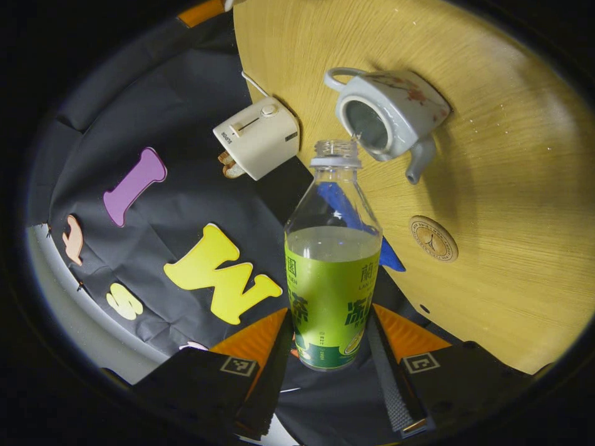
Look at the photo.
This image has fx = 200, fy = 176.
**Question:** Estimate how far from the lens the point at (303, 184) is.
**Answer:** It's 57.8 centimetres away.

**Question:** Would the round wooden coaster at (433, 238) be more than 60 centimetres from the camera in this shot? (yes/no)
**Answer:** No.

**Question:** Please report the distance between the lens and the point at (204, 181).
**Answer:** I'd estimate 54.7 centimetres.

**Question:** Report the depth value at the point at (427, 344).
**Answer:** 6.8 centimetres or so.

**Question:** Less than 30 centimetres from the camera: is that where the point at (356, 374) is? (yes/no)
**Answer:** No.

